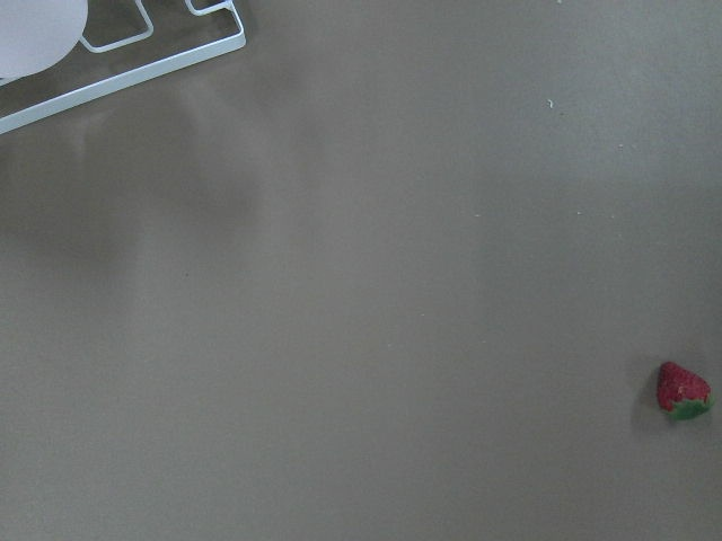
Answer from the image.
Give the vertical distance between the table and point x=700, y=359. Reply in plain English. Its height is 0.0 inches.
